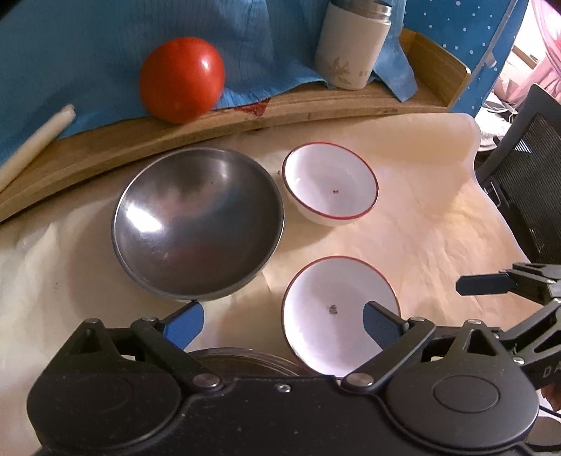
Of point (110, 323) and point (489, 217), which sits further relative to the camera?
point (489, 217)

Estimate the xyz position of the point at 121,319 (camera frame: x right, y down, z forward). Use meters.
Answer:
(-0.132, 0.061, 0.180)

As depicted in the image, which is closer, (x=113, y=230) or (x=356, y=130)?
(x=113, y=230)

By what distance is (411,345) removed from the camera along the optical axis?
2.87 inches

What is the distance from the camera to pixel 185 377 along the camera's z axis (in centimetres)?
6.0

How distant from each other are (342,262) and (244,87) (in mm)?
187

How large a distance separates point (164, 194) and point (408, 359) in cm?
19.7

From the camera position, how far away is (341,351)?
0.640ft

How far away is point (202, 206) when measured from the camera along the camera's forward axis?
0.202 metres

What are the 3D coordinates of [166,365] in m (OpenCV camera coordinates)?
(-0.034, 0.035, 0.065)

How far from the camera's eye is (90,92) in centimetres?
16.6

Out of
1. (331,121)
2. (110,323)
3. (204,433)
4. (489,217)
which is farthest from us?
(489,217)

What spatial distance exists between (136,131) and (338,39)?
0.685 ft

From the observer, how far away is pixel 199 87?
163 mm

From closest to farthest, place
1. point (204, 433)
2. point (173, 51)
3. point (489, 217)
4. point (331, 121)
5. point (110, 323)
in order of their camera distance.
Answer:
1. point (204, 433)
2. point (173, 51)
3. point (110, 323)
4. point (331, 121)
5. point (489, 217)

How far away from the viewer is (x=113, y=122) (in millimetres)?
183

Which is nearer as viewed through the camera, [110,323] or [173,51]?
[173,51]

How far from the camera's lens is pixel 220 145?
0.253 metres

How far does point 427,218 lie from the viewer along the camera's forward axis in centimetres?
27.1

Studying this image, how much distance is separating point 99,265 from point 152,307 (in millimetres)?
68

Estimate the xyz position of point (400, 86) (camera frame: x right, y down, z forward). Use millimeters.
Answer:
(147, -198, 263)

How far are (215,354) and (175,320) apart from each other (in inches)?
2.51

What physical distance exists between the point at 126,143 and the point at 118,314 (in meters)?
0.141
